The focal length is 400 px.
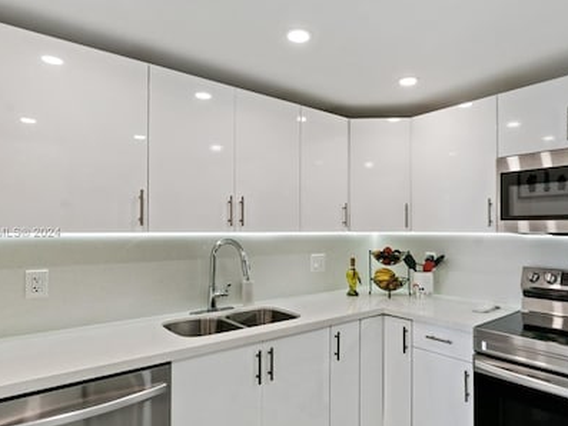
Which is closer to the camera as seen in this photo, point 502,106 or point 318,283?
point 502,106

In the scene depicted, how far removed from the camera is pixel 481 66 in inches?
82.7

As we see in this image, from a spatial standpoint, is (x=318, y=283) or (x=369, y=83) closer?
(x=369, y=83)

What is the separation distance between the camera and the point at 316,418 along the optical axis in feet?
6.87

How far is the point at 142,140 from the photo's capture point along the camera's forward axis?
6.56 feet

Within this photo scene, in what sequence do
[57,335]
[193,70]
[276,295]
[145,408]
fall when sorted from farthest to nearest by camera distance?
[276,295], [193,70], [57,335], [145,408]

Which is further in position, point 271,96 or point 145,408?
point 271,96

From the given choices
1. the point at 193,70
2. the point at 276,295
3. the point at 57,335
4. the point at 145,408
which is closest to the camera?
the point at 145,408

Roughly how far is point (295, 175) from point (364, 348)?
1.14 m

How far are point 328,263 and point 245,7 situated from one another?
1911mm

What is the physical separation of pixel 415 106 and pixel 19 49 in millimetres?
2294

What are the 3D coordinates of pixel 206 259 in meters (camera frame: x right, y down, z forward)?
(-0.45, 0.29, 2.48)

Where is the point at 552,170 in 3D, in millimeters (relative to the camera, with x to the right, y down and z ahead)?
(1374, -215, 1886)

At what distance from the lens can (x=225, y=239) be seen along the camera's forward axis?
8.05ft

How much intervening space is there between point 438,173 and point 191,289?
1.70 m

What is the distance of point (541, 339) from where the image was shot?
1.65 m

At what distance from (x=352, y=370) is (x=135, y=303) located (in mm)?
1263

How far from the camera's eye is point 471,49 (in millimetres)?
1905

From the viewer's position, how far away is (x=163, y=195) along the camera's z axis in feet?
6.70

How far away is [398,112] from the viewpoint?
3025 mm

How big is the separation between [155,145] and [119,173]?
22cm

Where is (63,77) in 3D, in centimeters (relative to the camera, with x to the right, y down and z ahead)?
(-90, -55, 183)

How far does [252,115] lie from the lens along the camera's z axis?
7.75ft
